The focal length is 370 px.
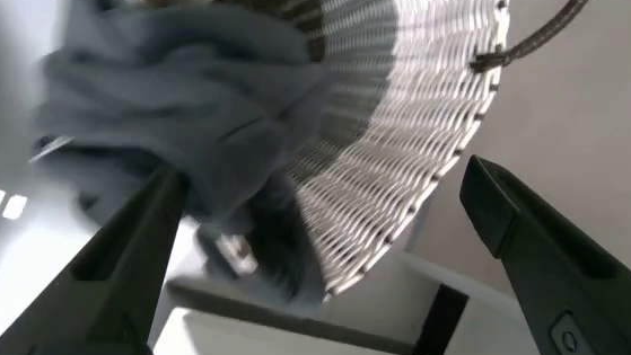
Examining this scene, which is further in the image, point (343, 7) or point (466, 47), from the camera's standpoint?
point (343, 7)

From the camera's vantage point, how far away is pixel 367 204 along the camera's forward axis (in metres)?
0.334

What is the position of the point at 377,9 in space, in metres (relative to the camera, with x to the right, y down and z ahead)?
(0.069, -0.189, 0.411)

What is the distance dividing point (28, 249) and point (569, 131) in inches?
40.89

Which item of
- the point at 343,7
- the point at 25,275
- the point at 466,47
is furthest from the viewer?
the point at 25,275

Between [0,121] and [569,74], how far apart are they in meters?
1.080

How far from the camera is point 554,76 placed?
0.856m

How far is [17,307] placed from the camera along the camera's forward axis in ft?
1.793

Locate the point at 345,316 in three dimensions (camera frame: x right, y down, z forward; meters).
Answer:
(0.076, 0.356, 0.939)

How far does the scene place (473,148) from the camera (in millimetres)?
915

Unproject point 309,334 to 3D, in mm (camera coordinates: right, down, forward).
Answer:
(-15, 375, 870)

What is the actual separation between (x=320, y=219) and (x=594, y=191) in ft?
2.176

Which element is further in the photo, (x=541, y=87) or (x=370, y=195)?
(x=541, y=87)

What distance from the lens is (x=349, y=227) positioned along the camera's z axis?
32.5 centimetres

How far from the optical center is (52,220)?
21.33 inches

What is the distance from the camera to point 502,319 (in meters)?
0.932

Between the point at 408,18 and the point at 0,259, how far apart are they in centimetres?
65.3

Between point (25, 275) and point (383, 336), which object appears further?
point (383, 336)

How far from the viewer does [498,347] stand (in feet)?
3.034

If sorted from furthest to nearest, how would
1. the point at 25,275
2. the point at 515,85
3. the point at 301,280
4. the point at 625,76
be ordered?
the point at 515,85
the point at 625,76
the point at 25,275
the point at 301,280

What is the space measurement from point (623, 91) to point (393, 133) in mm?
676

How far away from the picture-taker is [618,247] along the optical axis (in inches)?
26.75

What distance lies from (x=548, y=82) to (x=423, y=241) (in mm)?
472
